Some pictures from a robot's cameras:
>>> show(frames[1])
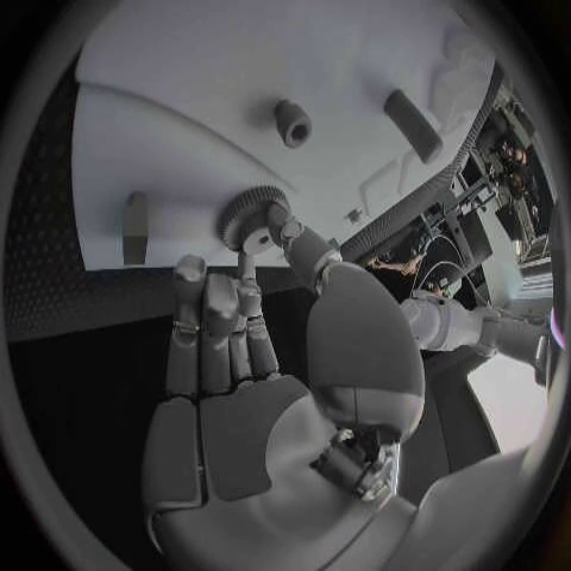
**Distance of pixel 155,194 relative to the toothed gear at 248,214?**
roughly 67 millimeters

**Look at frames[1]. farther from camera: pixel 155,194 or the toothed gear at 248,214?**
the toothed gear at 248,214

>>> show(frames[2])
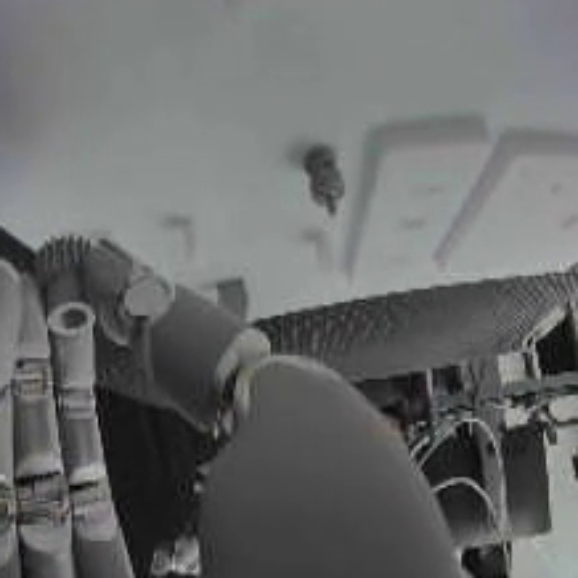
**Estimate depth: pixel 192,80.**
roughly 111 millimeters

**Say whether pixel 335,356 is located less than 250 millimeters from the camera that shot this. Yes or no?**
no

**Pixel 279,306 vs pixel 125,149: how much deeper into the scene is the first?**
roughly 172 millimeters

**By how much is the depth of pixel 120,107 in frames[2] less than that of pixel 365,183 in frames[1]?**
47 millimeters

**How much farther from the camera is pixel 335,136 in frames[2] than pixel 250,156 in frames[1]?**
67 millimeters

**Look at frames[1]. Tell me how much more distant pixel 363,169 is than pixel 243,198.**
roughly 27 millimeters

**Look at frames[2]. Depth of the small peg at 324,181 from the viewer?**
roughly 151 millimeters

